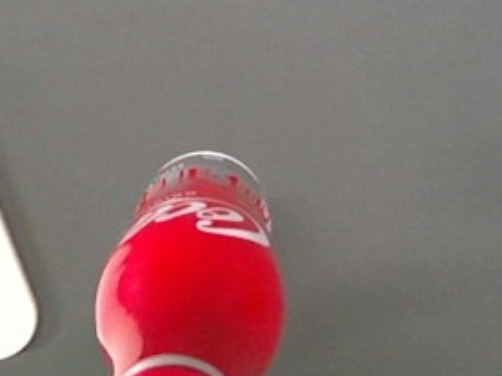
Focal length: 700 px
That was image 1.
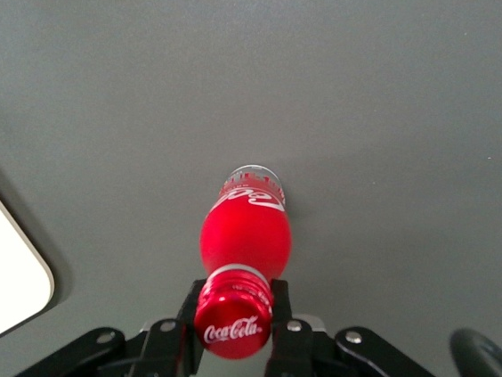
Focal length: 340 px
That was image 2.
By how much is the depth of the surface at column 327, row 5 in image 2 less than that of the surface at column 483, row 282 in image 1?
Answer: 217mm
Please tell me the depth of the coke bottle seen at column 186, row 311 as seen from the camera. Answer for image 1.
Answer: about 161mm
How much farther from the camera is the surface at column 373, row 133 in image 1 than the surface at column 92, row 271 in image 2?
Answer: 123mm
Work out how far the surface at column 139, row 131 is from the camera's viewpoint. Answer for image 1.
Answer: about 458mm
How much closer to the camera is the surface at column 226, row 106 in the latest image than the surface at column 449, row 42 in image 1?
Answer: 155mm
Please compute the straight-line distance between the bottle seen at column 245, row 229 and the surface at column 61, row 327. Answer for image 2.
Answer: about 290mm
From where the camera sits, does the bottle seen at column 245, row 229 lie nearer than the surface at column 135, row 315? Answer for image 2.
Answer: yes
